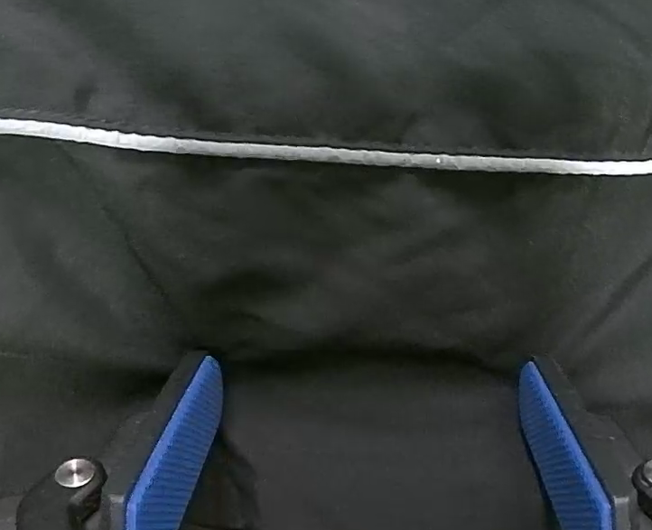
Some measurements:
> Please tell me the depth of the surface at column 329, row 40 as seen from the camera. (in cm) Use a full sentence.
From where the picture was taken, the surface at column 329, row 40 is about 11.8 cm away.
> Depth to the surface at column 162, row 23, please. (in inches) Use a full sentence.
The z-distance from the camera to the surface at column 162, row 23 is 4.7 in.
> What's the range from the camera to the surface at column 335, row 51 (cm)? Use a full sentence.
Seen from the camera, the surface at column 335, row 51 lies at a depth of 11.8 cm.
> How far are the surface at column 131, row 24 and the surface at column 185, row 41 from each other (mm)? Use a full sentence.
As the crow flies, the surface at column 131, row 24 to the surface at column 185, row 41 is 15 mm.
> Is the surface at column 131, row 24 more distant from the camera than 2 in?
yes
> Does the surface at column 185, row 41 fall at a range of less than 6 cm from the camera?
no
